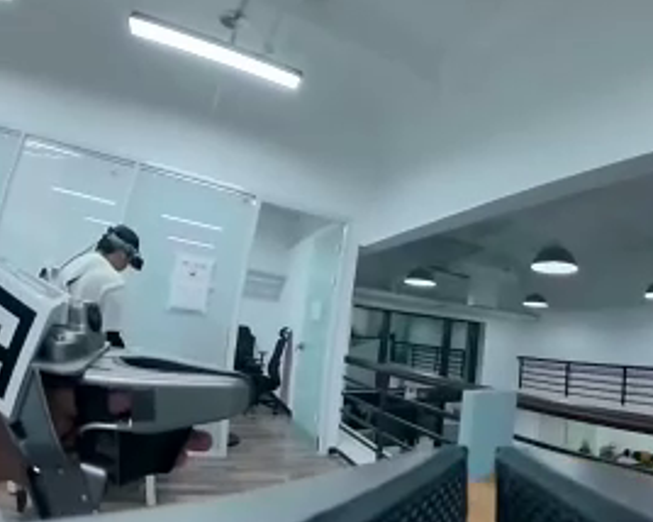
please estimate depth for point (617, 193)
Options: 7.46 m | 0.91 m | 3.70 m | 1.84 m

3.70 m

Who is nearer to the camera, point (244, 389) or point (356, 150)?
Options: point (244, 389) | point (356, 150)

point (244, 389)

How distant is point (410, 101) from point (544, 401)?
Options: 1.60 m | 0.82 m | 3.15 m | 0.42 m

3.15 m

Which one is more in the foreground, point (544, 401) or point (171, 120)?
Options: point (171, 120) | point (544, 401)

point (544, 401)

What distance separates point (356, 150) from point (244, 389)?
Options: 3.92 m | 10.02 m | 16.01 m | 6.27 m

3.92 m

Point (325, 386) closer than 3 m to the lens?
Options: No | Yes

No

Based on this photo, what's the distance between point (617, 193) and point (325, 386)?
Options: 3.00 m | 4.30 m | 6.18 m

4.30 m

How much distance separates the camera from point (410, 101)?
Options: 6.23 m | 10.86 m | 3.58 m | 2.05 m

3.58 m

